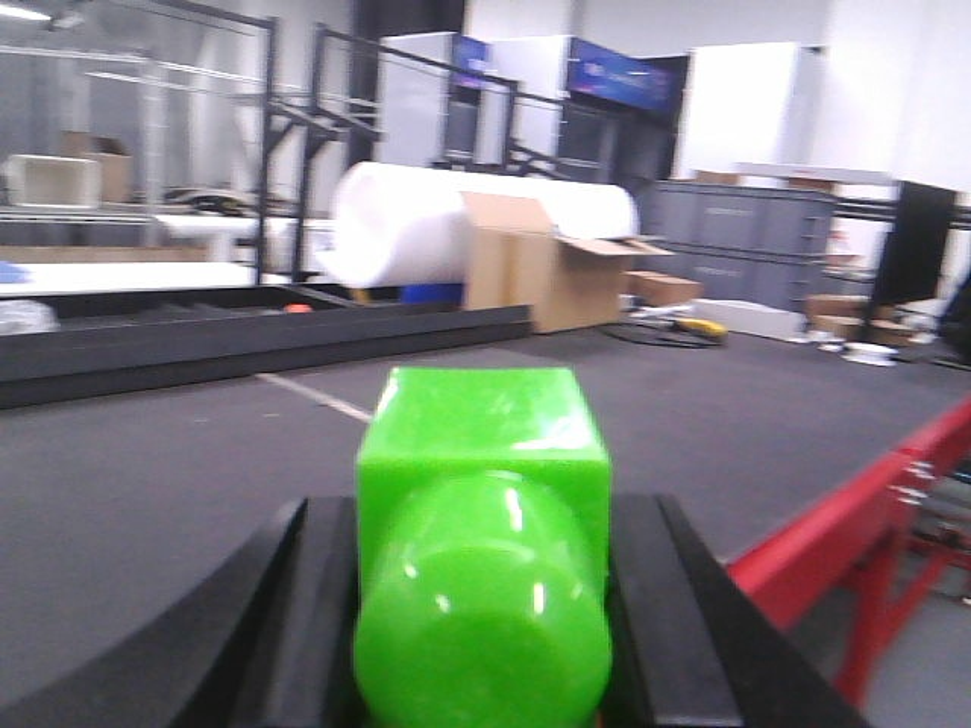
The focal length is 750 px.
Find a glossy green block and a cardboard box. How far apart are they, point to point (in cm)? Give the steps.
Glossy green block: at (483, 463), depth ≈ 9.8 cm
Cardboard box: at (571, 281), depth ≈ 191.6 cm
Gap across the image ≈ 29.9 cm
Depth gap = 191.6 − 9.8 = 181.8 cm
Straight-line distance = √(gap across the image² + depth gap²) = √(29.9² + 181.8²) = 184.2 cm
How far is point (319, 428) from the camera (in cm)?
100.9
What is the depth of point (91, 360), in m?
1.104
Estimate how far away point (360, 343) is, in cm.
145.1
